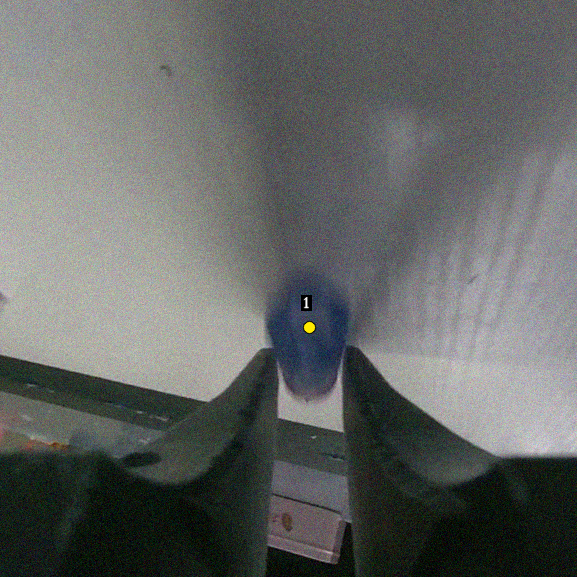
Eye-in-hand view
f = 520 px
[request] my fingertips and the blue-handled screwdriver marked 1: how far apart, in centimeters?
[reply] The straight-line distance between the gripper tips and the blue-handled screwdriver marked 1 is 1.2 centimetres.
